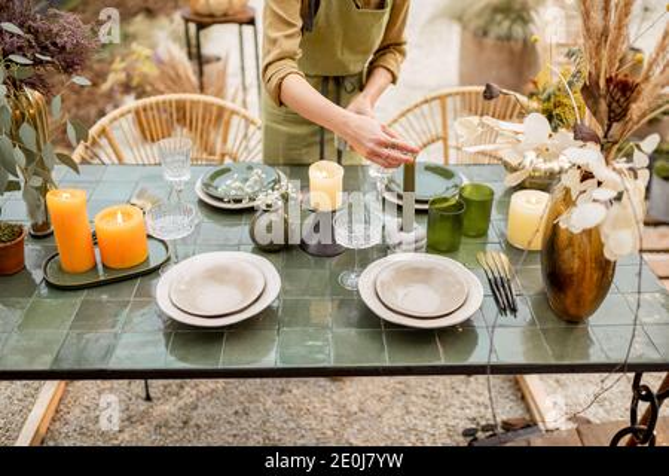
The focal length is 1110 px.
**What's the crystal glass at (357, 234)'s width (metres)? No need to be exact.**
Roughly 0.1 meters.

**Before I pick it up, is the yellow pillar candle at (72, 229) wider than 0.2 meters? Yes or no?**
No.

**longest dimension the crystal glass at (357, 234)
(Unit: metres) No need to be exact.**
Roughly 0.2 meters.

